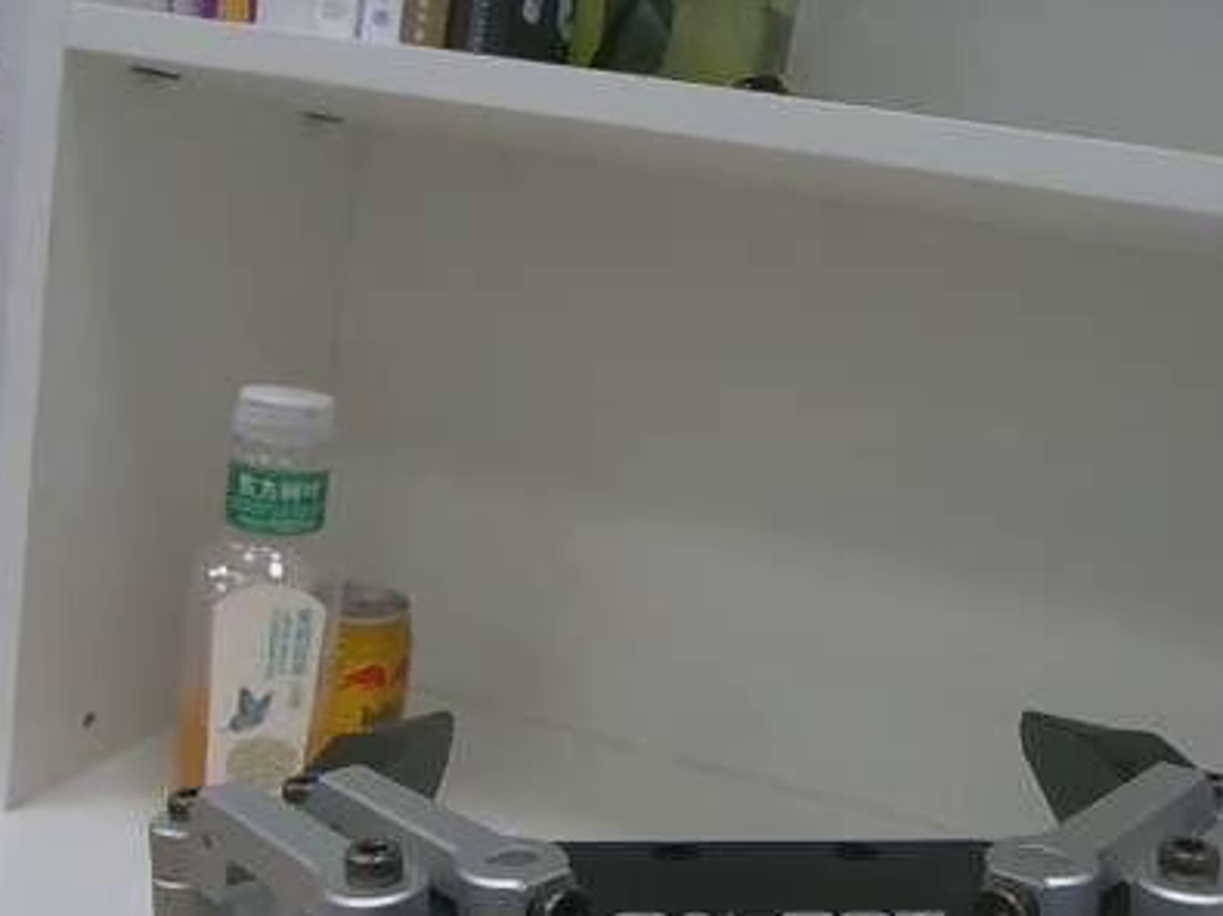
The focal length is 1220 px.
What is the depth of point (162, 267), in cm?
56.0
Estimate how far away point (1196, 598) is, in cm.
62.3
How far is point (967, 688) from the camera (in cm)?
65.7
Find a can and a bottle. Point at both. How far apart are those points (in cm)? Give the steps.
Can: pixel (373, 626), depth ≈ 58.9 cm
Bottle: pixel (261, 586), depth ≈ 49.5 cm
Offset across the image ≈ 3.7 cm
Depth offset = 58.9 − 49.5 = 9.4 cm
Straight-line distance = √(offset across the image² + depth offset²) = √(3.7² + 9.4²) = 10.1 cm
